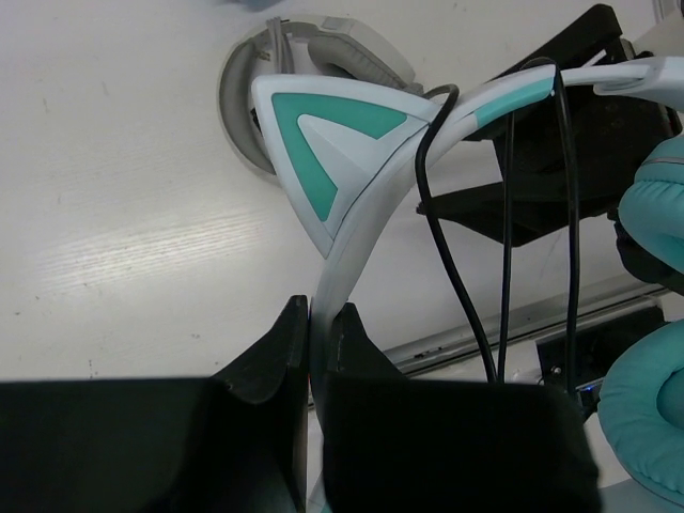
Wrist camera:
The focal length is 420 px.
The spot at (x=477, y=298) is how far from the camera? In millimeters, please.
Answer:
Estimated at 549 millimeters.
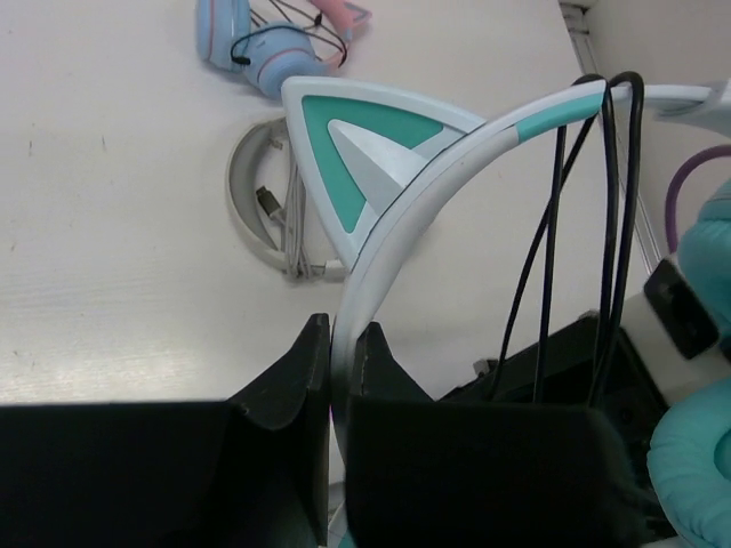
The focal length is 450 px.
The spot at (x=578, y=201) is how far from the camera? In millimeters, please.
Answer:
Estimated at 677 millimeters.
